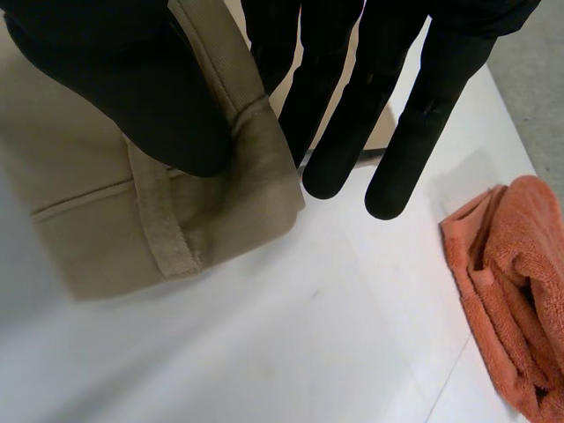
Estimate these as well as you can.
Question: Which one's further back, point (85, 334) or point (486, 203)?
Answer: point (486, 203)

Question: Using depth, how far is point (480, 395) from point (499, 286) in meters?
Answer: 0.100 metres

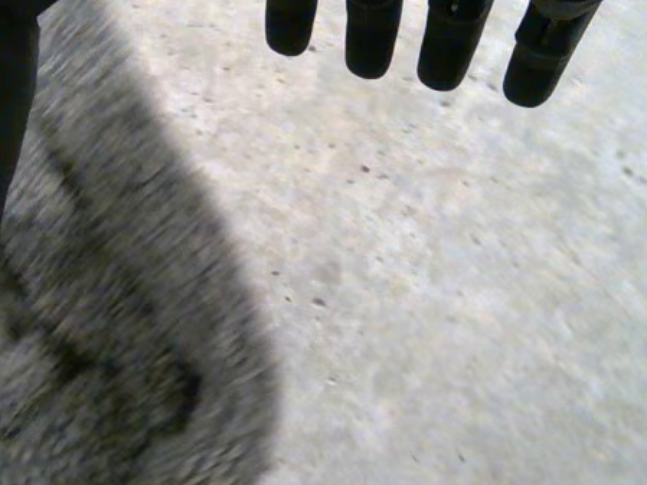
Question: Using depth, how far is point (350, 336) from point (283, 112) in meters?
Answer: 0.238 metres

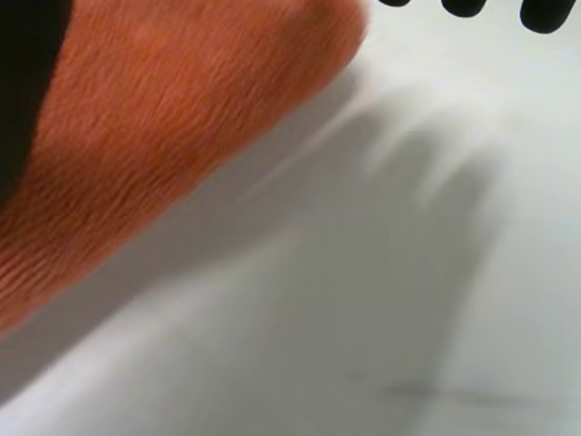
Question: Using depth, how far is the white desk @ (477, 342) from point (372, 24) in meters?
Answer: 0.206 metres

